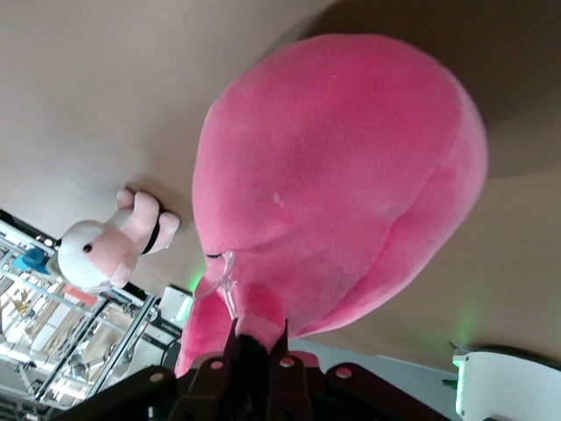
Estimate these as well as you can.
Operator: Any toy in view? Answer in JSON.
Robot: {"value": true}
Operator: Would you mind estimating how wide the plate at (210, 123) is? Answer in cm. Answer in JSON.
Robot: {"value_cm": null}
